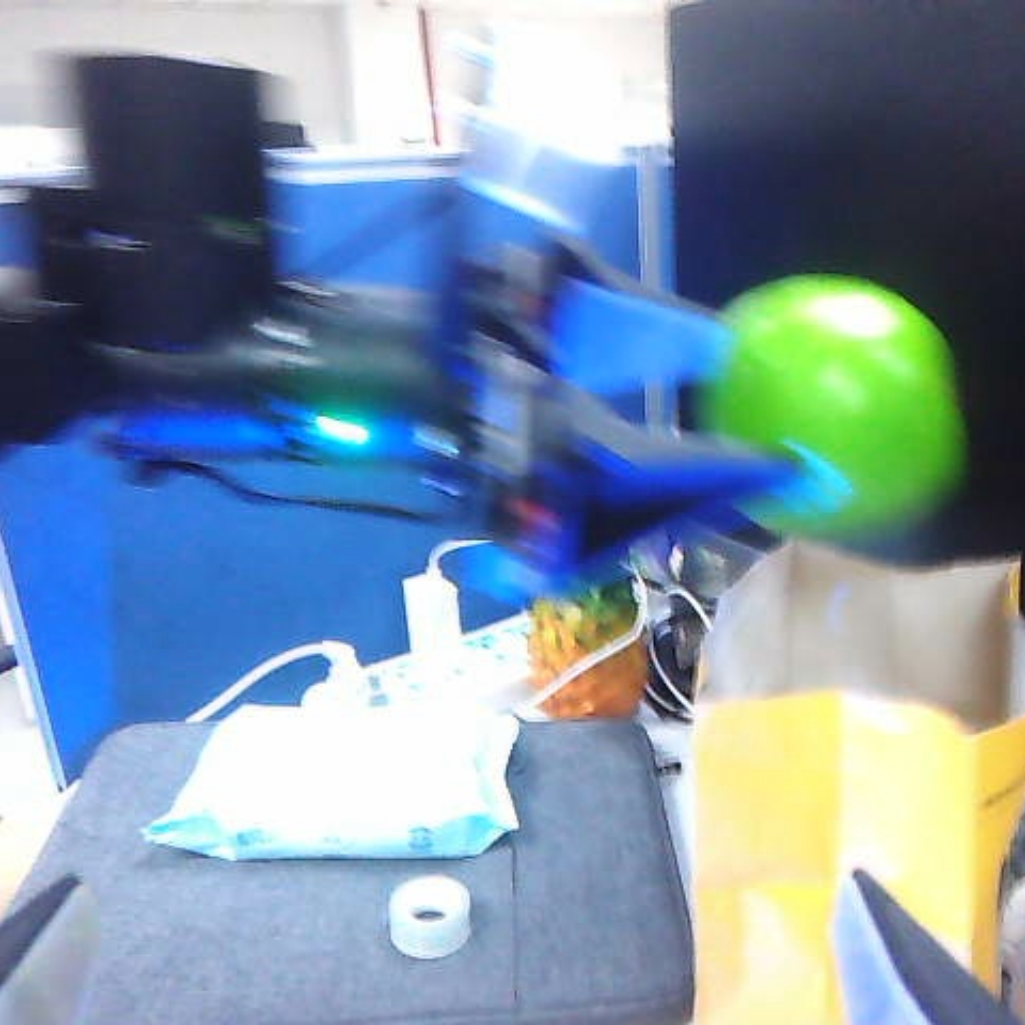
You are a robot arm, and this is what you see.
[request] Tell me the width of the tape roll at column 428, row 912 in the real world. Give it in mm. Answer in JSON.
[reply] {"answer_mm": 48}
[request] How far off is the tape roll at column 428, row 912 from whoever took this picture in mm? Answer in JSON.
[reply] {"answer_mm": 575}
[request] What distance separates the tape roll at column 428, row 912 from the bag at column 857, row 791 in mm? Answer in JSON.
[reply] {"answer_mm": 359}
